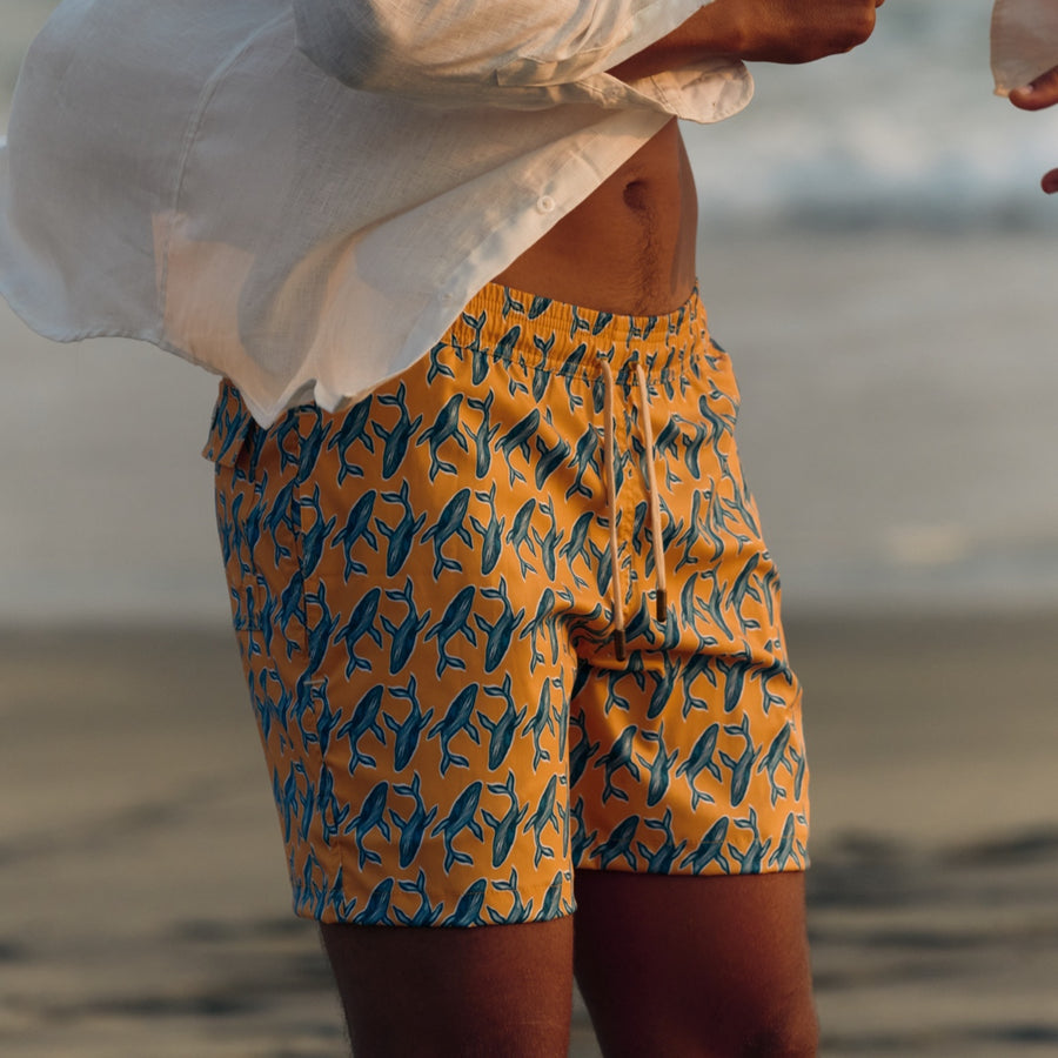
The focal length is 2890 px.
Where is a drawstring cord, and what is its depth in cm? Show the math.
Location: (614, 506)
Opposite edges: (625, 656), (637, 365)
Apparent span = √((637 - 625)² + (656 - 365)²) = 291 px
True span ≈ 18.8 cm
Depth = focal length × true span / apparent span = 2890 × 18.8 / 291 = 186.7 cm
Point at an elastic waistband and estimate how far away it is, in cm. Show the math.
Location: (577, 335)
Opposite edges: (453, 323), (707, 345)
Apparent span = √((707 - 453)² + (345 - 323)²) = 255 px
True span ≈ 16.4 cm
Depth = focal length × true span / apparent span = 2890 × 16.4 / 255 = 185.9 cm
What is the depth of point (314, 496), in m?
1.82
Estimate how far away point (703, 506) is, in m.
1.94
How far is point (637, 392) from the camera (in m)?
1.89
